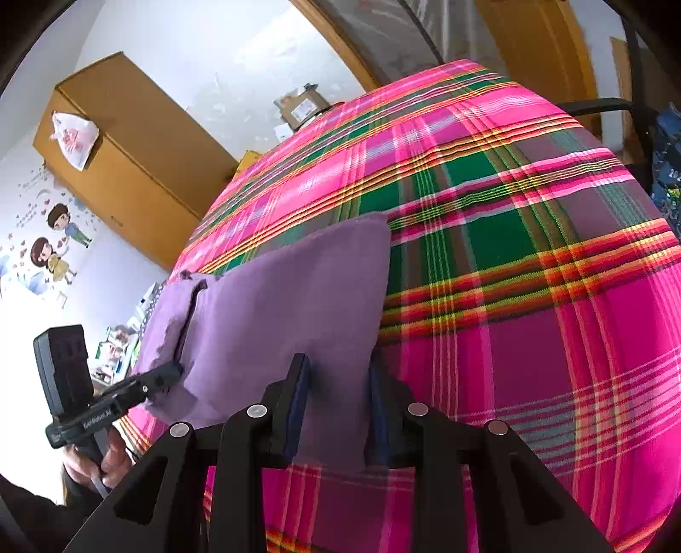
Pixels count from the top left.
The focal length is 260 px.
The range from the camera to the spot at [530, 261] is 11 cm.
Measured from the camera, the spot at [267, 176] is 47 cm away.
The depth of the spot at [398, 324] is 14 cm.
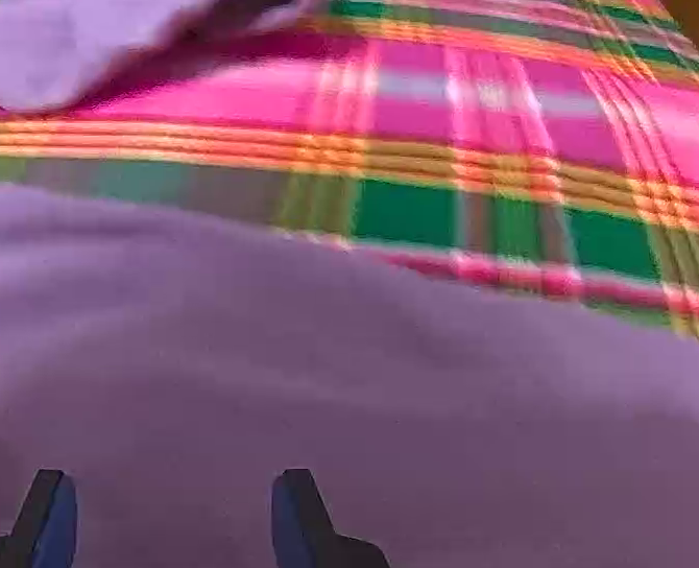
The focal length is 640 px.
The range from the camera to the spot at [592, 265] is 22 cm.
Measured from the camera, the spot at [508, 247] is 22 cm away.
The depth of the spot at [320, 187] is 24 cm.
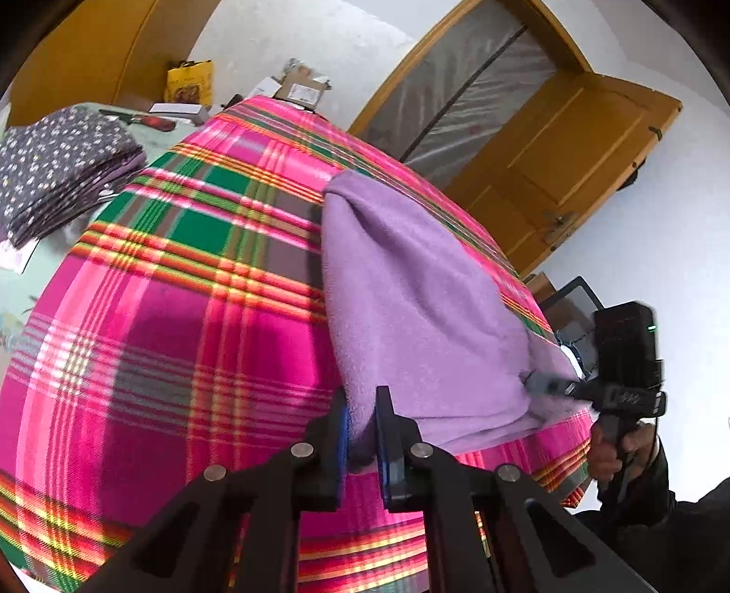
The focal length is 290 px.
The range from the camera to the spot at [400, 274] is 19 cm.
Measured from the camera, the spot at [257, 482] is 6 cm away.
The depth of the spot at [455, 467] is 6 cm.
